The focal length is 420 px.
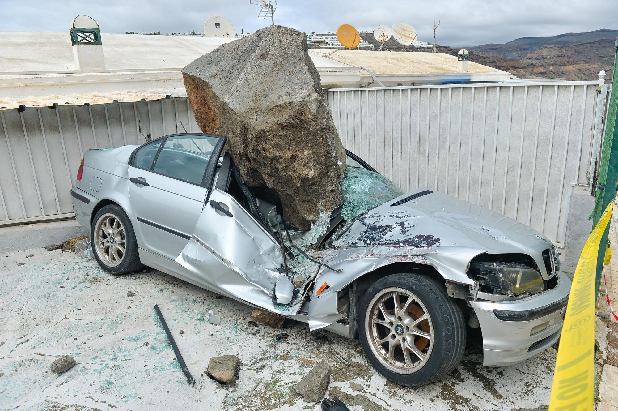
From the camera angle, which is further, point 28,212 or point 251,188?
point 28,212

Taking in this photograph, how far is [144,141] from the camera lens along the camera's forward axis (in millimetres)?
6254

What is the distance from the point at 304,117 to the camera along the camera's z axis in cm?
343

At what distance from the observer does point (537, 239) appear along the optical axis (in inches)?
121

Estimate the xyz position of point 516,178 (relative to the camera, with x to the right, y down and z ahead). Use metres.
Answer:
(2.33, -0.30, 4.68)

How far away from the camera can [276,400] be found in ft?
8.90

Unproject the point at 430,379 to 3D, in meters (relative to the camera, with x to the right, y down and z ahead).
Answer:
(0.77, 1.10, 2.62)

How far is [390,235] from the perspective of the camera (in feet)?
9.86

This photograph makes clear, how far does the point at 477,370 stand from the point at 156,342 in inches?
97.7

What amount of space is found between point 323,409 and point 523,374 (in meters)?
1.52

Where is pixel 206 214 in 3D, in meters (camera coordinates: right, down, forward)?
(-0.89, 0.08, 3.64)

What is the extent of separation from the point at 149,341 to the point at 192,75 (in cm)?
281

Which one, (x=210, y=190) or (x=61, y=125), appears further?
(x=61, y=125)

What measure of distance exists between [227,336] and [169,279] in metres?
1.46

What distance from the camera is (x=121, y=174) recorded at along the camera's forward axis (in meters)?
4.42

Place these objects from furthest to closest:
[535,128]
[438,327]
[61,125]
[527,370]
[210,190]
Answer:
[61,125], [535,128], [210,190], [527,370], [438,327]

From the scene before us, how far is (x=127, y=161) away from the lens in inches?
175

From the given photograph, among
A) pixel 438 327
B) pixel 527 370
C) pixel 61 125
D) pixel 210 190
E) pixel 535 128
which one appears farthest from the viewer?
pixel 61 125

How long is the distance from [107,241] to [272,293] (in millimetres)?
2316

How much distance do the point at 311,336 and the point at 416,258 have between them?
1253mm

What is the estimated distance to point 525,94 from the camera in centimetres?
450

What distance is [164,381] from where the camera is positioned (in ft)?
9.50

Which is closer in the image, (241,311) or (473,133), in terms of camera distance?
(241,311)
